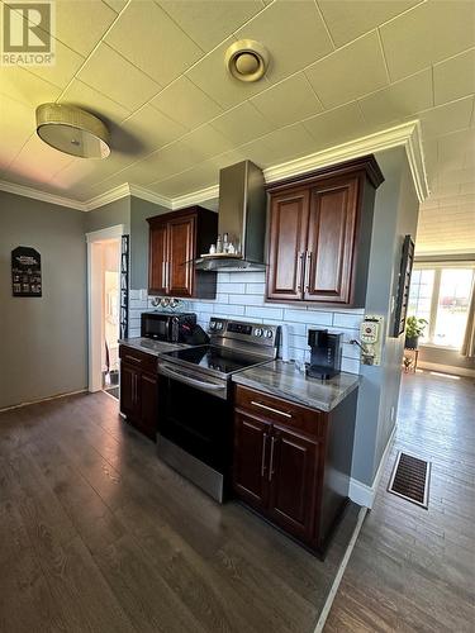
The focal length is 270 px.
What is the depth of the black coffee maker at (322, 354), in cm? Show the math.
Endpoints: (324, 329), (324, 379)
Actual size ~ 36.7 cm
Apparent size = 379 - 329 = 50 px
Distance from the camera = focal length * actual size / apparent size = 270 * 36.7 / 50 = 198.2 cm
